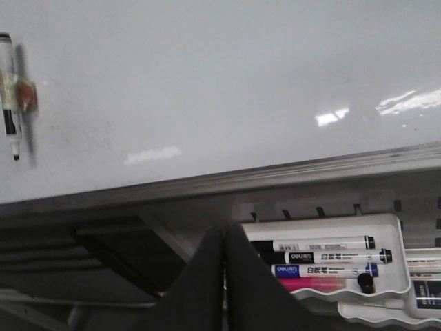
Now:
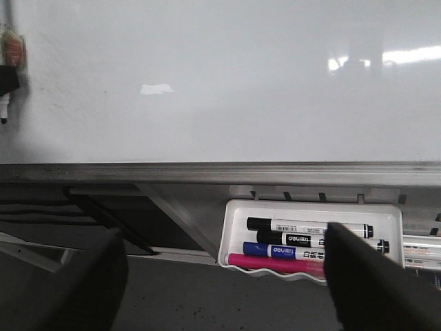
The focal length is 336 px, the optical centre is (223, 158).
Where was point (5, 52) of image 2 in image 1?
[19, 97]
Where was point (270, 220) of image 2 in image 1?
[272, 241]
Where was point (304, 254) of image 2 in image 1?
[308, 270]
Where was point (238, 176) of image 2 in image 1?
[232, 185]
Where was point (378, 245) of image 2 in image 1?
[380, 254]
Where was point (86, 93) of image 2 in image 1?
[91, 124]
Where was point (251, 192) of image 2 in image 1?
[252, 214]
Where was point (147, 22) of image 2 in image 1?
[142, 55]
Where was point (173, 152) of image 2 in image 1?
[170, 169]
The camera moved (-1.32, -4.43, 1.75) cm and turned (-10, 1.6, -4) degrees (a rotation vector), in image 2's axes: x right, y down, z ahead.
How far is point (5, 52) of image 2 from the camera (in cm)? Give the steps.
Match in image 1: (19, 97)
Lens distortion: small
Corrected for the turn = (19, 97) rotated by (10, -1.6, 4) degrees = (2, 16)
Parallax in y = 16 − 52 = -36 px
Pixels from centre = 16 − 158 = -142 px
Depth = (focal length × move down − pixels from centre × move ahead) / parallax = (336 × (-4.43) − (-142) × 1.75) / (-36) = (-1488.48 − (-248.5)) / (-36) = -1239.98 / (-36) = 34.4 cm
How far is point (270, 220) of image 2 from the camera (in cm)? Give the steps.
Match in image 1: (272, 241)
Lens distortion: small
Corrected for the turn = (272, 241) rotated by (10, -1.6, 4) degrees = (258, 183)
Parallax in y = 183 − 220 = -37 px
Pixels from centre = 183 − 158 = 25 px
Depth = (focal length × move down − pixels from centre × move ahead) / parallax = (336 × (-4.43) − 25 × 1.75) / (-37) = (-1488.48 − 43.75) / (-37) = -1532.23 / (-37) = 41.4 cm
